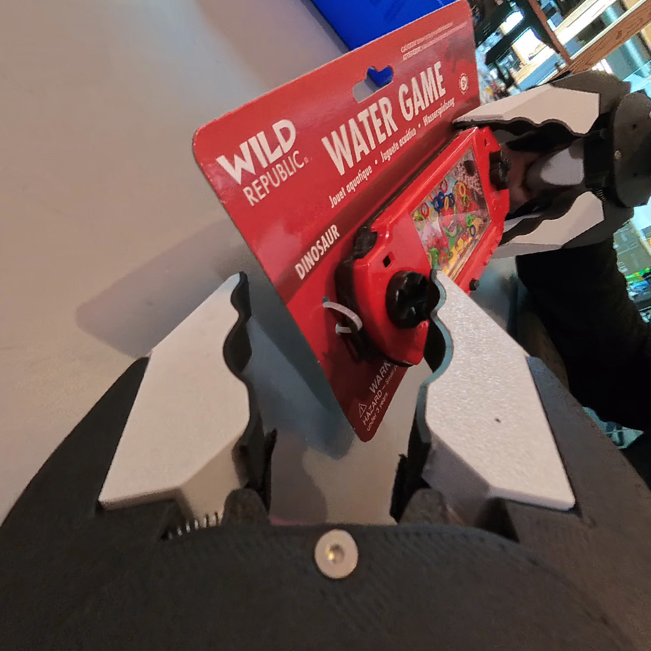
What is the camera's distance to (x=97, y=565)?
55 mm

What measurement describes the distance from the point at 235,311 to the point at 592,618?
96 mm

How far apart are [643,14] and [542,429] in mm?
4278

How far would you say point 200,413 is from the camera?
0.08 meters

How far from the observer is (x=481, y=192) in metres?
0.18

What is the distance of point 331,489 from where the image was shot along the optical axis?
0.17 m

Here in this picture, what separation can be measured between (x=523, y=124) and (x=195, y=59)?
0.21 metres

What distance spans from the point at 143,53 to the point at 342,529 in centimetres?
26.2

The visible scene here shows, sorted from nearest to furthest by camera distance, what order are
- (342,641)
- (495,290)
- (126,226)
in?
(342,641), (126,226), (495,290)

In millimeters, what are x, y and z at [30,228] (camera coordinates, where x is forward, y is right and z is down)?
(133, -108, -36)

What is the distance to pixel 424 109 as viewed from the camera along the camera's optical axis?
0.17 meters

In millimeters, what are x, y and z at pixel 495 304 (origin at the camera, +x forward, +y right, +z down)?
(391, 194, -25)

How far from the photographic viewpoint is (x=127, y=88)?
185 millimetres

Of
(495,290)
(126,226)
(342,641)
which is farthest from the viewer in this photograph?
(495,290)

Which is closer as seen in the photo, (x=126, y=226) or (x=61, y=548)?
(x=61, y=548)

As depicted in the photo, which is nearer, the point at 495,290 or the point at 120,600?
the point at 120,600

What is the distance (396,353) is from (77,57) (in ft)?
0.69

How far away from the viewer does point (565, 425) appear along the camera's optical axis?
0.07 meters

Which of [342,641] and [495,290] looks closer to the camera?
[342,641]

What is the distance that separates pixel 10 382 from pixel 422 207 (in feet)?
0.51

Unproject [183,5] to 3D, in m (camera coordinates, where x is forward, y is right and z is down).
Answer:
(0.244, -0.100, -0.228)

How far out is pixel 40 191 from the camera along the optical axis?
139 millimetres

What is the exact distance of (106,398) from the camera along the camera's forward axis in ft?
0.27
